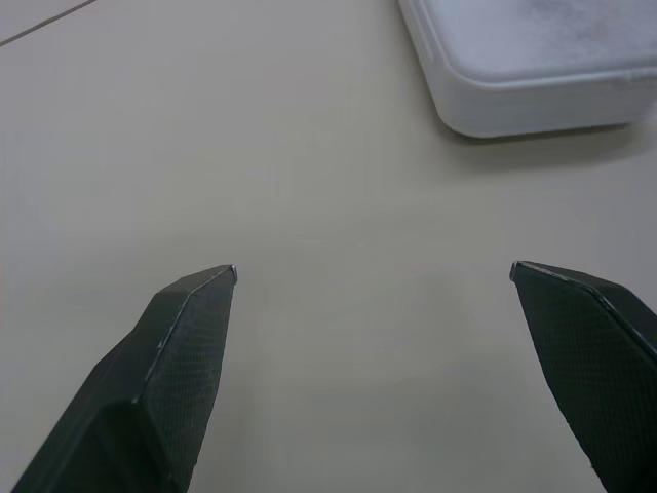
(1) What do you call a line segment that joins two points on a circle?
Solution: It is called a chord.
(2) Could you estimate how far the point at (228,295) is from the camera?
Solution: 96 mm.
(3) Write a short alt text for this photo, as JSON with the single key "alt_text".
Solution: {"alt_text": "A white, round-cornered object on a pale surface, seen from above with dark gripper fingers in the foreground."}
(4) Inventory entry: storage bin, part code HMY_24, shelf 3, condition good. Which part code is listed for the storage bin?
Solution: The storage bin's part code is HMY_24.
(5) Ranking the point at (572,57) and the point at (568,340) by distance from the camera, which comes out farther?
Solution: The point at (572,57).
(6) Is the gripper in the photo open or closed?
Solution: The gripper is open.
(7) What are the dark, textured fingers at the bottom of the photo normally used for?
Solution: Gripping and holding objects
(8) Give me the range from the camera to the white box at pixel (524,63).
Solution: 126 mm.
